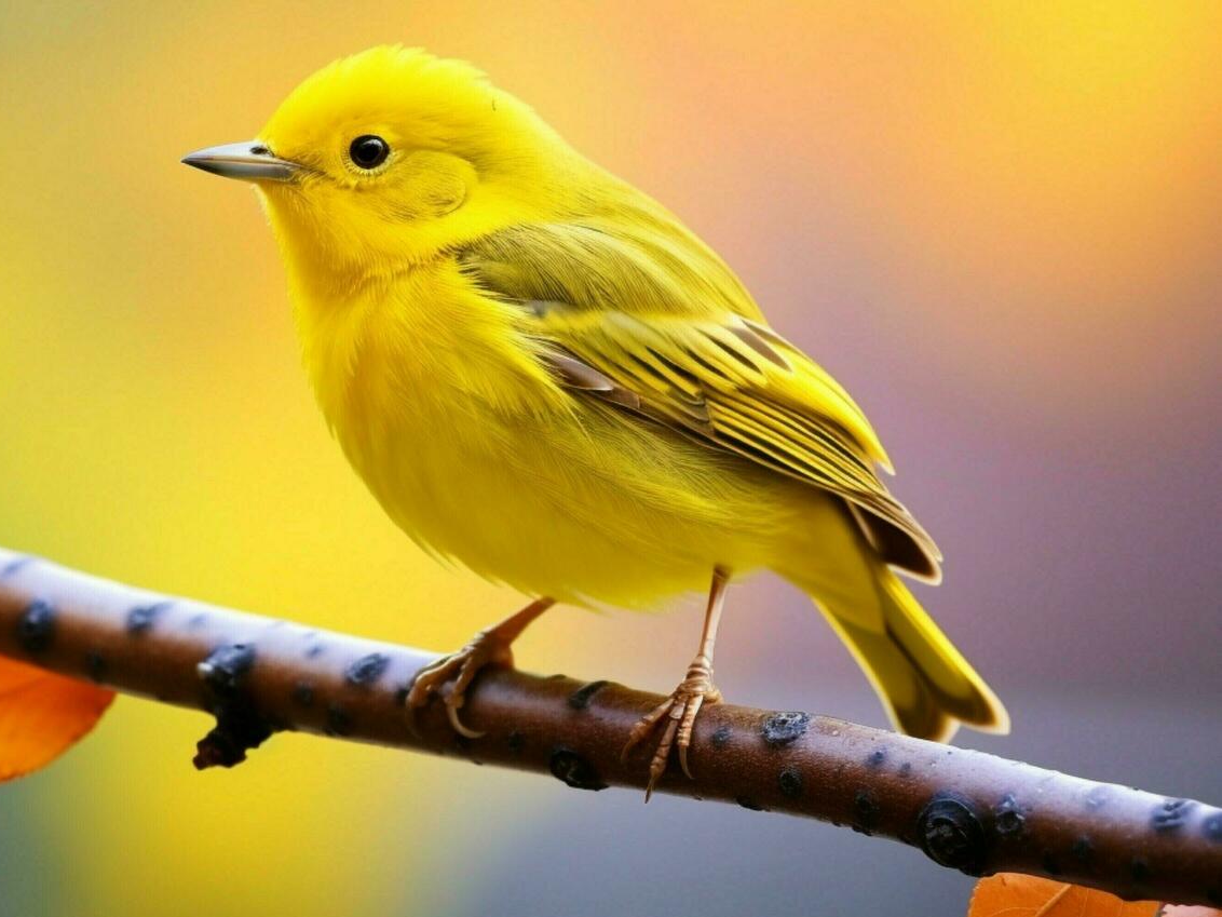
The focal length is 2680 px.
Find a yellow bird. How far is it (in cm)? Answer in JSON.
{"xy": [574, 388], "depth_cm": 32.5}
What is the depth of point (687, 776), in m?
0.275
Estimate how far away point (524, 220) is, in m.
0.340
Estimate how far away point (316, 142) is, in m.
0.321
